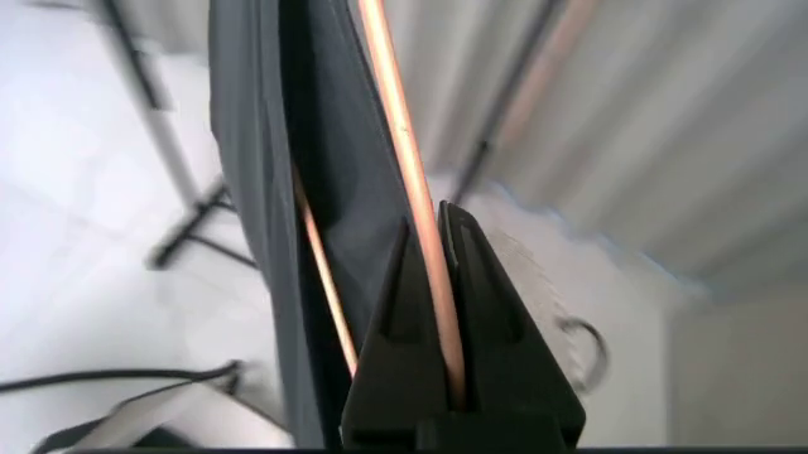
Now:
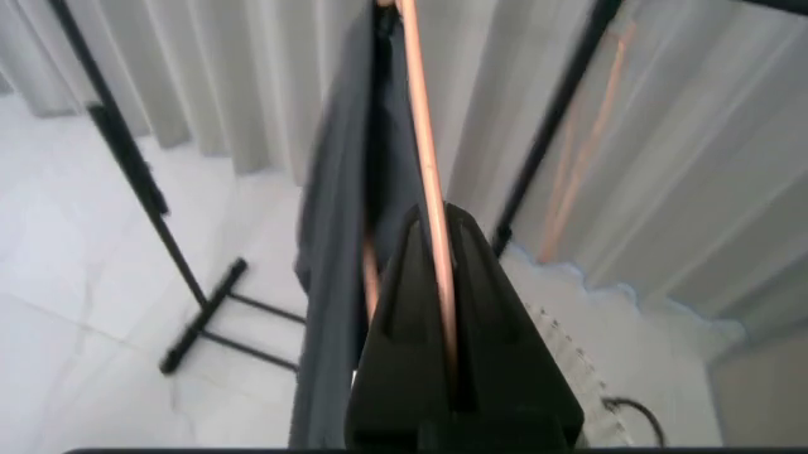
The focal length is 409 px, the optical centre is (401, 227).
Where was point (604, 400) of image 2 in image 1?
[557, 319]
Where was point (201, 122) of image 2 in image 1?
[203, 30]
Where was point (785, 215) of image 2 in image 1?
[765, 176]
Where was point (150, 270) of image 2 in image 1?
[146, 172]
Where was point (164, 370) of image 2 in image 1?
[155, 264]
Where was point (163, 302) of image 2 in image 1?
[157, 203]
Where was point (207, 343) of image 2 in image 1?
[196, 245]
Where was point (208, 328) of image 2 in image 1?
[197, 232]
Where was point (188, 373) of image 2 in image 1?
[179, 271]
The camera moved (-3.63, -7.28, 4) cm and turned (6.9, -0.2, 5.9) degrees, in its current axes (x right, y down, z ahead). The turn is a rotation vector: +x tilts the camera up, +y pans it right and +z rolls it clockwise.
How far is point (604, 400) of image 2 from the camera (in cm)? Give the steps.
Match in image 1: (557, 319)
Lens distortion: small
Corrected for the turn = (557, 319) rotated by (-6.9, 0.2, -5.9) degrees = (575, 355)
Parallax in y = 355 − 400 = -45 px
Pixels from centre = 355 − 227 = 128 px
Depth = (focal length × move down − pixels from centre × move ahead) / parallax = (409 × (-7.28) − 128 × 4) / (-45) = (-2977.52 − 512) / (-45) = -3489.52 / (-45) = 77.5 cm
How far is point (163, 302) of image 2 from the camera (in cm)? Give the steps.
Match in image 1: (157, 203)
Lens distortion: small
Corrected for the turn = (157, 203) rotated by (-6.9, 0.2, -5.9) degrees = (159, 277)
Parallax in y = 277 − 302 = -25 px
Pixels from centre = 277 − 227 = 50 px
Depth = (focal length × move down − pixels from centre × move ahead) / parallax = (409 × (-7.28) − 50 × 4) / (-25) = (-2977.52 − 200) / (-25) = -3177.52 / (-25) = 127.1 cm
